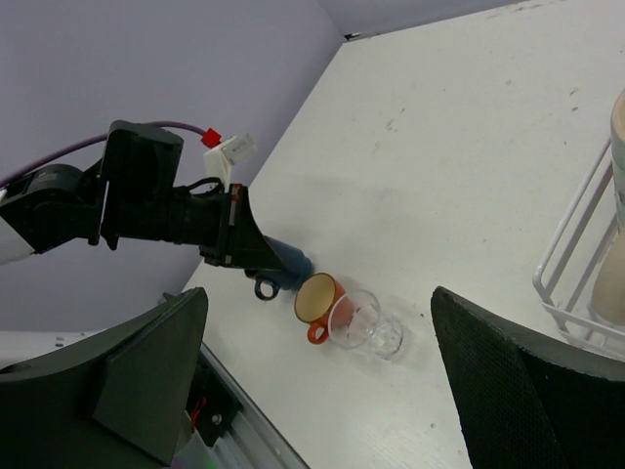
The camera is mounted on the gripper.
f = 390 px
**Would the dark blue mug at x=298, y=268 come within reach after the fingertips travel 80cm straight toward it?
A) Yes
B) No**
A)

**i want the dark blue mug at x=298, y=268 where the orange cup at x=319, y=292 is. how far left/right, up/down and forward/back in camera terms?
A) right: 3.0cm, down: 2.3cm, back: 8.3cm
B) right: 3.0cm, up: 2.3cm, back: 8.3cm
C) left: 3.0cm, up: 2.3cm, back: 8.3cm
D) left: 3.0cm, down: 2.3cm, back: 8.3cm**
A)

